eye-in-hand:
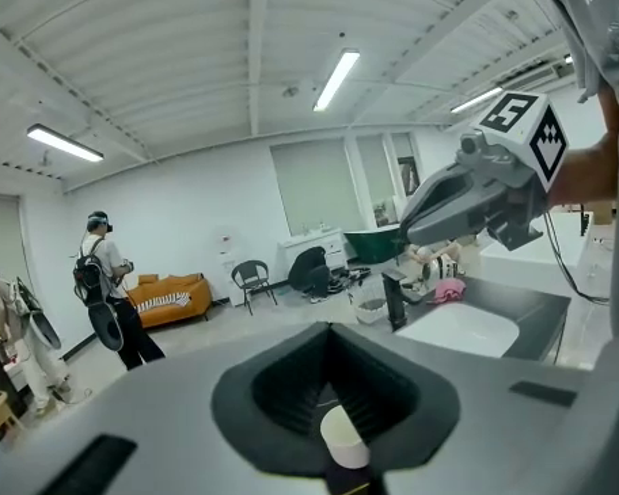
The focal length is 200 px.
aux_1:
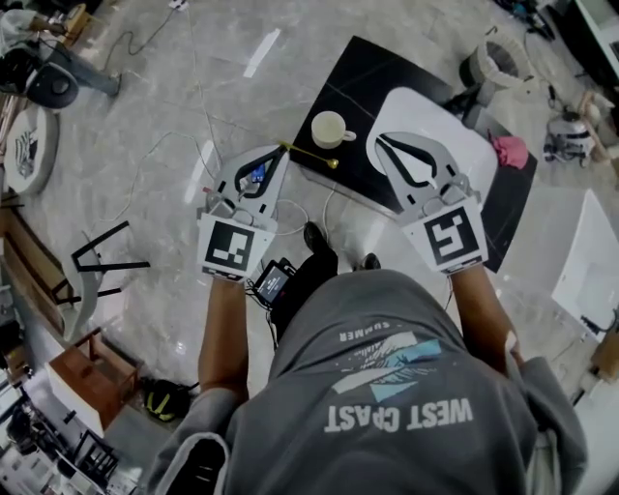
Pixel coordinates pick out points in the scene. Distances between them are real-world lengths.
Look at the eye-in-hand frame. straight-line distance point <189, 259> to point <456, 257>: 3.9 m
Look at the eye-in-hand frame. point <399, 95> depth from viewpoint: 2.8 m
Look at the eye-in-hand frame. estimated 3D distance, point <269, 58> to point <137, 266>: 3.7 m
